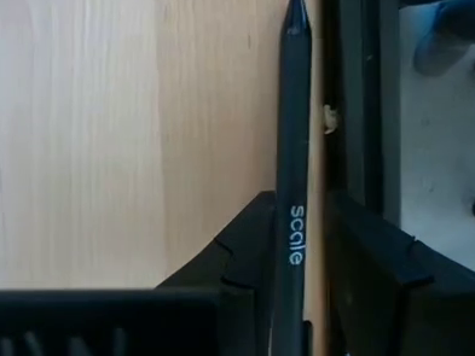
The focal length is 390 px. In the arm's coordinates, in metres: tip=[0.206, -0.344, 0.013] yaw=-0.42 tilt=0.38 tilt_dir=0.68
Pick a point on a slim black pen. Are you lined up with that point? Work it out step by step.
Slim black pen: pixel (293, 128)
Where the gripper would land: (289, 207)
Error right in the image ≈ 0.001 m
Error up in the image ≈ 0.024 m
Image right, in the arm's axes = (cos(yaw), sin(yaw)) = (cos(-0.42), sin(-0.42)) = (0.913, -0.408)
Image up, in the arm's axes = (-sin(yaw), cos(yaw)) = (0.408, 0.913)
Move = error right × image right + error up × image up = 0.001 × (0.913, -0.408) + 0.024 × (0.408, 0.913) = (0.011, 0.022) m
New position = tip + move = (0.206, -0.344) + (0.011, 0.022) = (0.217, -0.322) m
Length of the move = √(0.011² + 0.022²) = 0.025 m
Lined up (within 0.02 m)? 0.025 ≥ 0.02, so no
